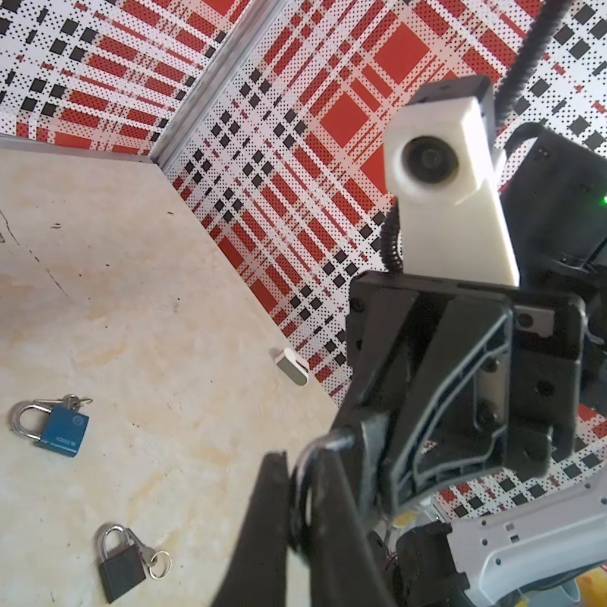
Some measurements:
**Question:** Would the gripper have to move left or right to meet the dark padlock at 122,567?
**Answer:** left

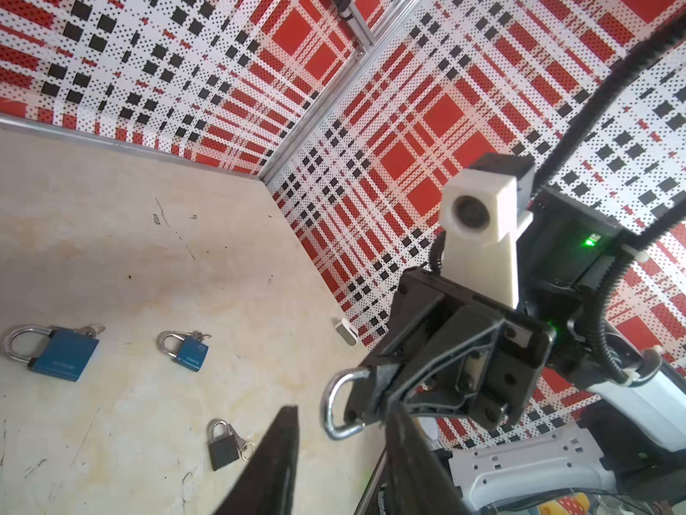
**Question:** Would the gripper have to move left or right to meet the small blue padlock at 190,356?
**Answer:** left

